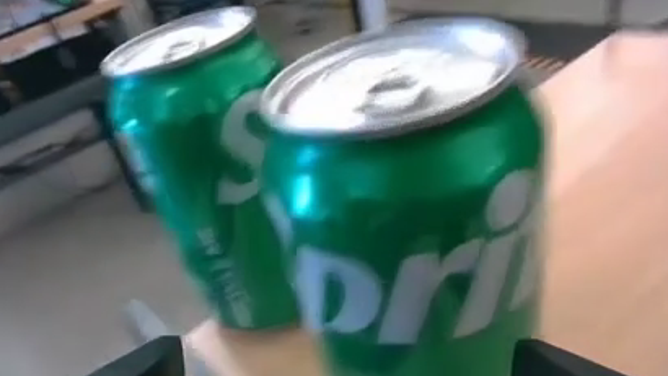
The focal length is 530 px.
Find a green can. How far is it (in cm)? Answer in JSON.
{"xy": [189, 74], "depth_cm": 16.5}
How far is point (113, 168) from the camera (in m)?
2.91
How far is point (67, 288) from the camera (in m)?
2.15
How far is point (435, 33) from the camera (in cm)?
13.3
